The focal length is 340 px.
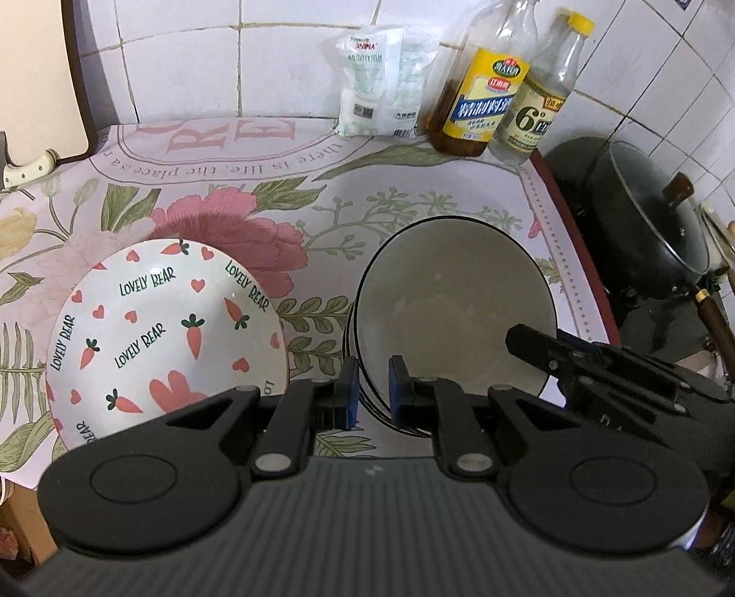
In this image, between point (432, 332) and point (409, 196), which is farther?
point (409, 196)

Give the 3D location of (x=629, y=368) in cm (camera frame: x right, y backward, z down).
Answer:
(14.8, -15.1, 4.9)

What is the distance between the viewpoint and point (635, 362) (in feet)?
0.489

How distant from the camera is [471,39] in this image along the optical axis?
1.030 ft

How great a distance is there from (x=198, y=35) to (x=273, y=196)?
0.728 ft

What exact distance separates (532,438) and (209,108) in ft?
1.555

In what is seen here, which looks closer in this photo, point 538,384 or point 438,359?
point 538,384

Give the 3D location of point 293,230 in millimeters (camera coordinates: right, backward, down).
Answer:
(-74, -324, -51)

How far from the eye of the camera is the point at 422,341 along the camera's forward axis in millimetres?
198

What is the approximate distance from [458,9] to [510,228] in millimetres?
275

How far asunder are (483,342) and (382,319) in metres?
0.064

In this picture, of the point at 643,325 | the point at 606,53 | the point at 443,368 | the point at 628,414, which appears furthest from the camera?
the point at 643,325

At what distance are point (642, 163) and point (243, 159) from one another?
0.596 m

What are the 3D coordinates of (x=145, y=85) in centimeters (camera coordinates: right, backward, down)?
(-28.4, -31.0, -25.0)

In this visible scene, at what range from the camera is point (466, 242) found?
0.194 metres

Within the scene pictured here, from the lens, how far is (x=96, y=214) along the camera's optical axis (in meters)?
0.284

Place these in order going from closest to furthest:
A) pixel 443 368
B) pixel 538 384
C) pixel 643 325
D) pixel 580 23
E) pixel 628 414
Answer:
1. pixel 628 414
2. pixel 538 384
3. pixel 443 368
4. pixel 580 23
5. pixel 643 325

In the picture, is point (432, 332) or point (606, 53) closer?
point (432, 332)

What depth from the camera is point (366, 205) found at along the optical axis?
356 millimetres

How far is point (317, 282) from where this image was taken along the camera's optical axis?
0.304 metres

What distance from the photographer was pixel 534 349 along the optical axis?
17.2cm

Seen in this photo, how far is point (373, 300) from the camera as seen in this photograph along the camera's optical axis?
181mm

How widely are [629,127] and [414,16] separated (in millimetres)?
447
